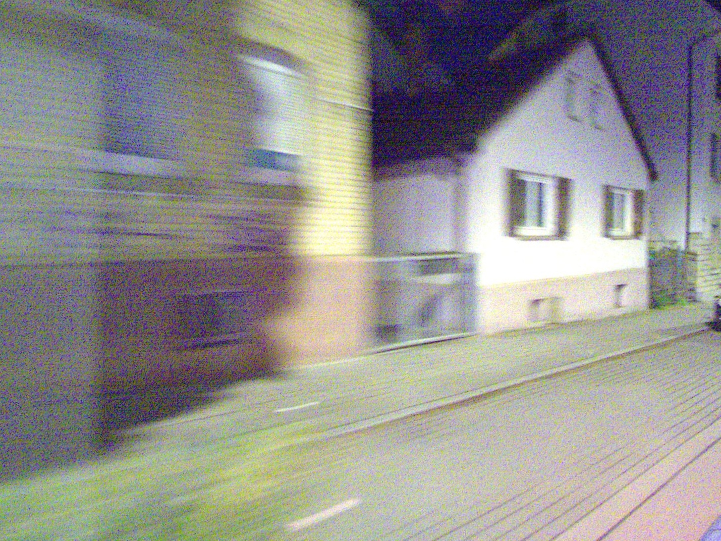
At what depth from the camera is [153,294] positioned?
5.14 metres

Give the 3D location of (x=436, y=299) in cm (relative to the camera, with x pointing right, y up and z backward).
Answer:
(153, -57, -1027)

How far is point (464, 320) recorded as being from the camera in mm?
9678

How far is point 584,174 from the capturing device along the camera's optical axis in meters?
12.1

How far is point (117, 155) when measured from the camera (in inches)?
193

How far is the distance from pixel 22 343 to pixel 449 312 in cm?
725

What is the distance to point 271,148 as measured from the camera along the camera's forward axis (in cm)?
635

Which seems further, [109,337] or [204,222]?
[204,222]

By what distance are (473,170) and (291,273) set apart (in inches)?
187

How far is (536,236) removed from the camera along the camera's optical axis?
35.2ft

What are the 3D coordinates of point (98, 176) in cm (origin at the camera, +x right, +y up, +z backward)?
(-254, 87, -471)

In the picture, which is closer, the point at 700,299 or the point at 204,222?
the point at 204,222

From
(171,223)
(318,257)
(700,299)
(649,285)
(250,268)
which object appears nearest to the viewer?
(171,223)

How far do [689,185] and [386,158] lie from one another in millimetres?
14820

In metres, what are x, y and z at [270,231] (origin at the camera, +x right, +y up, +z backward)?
(-1.12, 0.46, -6.16)

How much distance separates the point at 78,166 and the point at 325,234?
3.06 metres

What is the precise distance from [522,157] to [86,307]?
8.47 metres

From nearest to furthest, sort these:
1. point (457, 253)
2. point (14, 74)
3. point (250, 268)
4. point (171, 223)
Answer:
point (14, 74)
point (171, 223)
point (250, 268)
point (457, 253)

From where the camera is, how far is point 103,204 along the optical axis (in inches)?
190

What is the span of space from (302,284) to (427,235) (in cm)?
458

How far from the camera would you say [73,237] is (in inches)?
184

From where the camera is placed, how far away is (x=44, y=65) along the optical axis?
1.73 meters
